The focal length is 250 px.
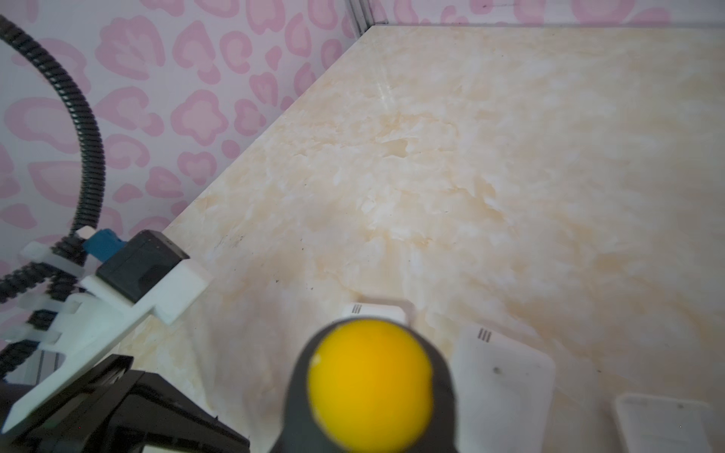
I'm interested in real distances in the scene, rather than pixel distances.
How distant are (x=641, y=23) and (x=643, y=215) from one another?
0.246 metres

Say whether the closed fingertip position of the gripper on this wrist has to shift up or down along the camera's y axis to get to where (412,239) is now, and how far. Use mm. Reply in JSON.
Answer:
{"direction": "up", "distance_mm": 40}

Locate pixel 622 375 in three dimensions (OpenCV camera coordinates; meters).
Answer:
(0.146, 0.077, 0.141)

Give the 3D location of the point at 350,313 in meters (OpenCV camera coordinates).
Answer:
(-0.009, 0.070, 0.221)

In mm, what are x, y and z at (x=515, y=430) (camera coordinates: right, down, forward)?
(89, 109, 145)

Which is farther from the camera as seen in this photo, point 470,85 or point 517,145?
point 470,85

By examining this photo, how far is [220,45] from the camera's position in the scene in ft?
1.411

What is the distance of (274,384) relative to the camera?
0.708ft

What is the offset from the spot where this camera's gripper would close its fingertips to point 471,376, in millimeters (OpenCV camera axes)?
(71, 38, 66)

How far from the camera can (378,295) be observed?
0.719 feet

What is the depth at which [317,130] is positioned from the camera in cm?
38.8

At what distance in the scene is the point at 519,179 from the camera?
0.221 metres

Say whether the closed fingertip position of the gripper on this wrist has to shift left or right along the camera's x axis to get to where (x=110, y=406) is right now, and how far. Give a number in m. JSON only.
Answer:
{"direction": "left", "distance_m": 0.122}

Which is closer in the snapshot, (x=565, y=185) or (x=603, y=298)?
(x=603, y=298)

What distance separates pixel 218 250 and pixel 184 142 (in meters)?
0.249

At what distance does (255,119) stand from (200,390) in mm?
448

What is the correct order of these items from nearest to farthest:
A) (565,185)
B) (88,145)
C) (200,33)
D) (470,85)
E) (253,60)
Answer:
(88,145) < (565,185) < (470,85) < (200,33) < (253,60)

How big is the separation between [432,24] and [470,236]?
0.413 m

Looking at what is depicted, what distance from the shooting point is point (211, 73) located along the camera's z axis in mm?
439

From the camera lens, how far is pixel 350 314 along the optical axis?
0.721 feet

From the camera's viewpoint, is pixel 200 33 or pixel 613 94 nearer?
pixel 613 94

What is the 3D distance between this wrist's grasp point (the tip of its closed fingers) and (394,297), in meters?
0.122

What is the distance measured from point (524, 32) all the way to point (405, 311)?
353 mm

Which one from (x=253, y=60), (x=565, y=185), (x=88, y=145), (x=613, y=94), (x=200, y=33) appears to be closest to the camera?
(x=88, y=145)

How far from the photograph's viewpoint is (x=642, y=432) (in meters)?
0.128

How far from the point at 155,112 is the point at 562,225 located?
56.5 centimetres

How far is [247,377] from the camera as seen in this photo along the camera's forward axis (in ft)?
0.749
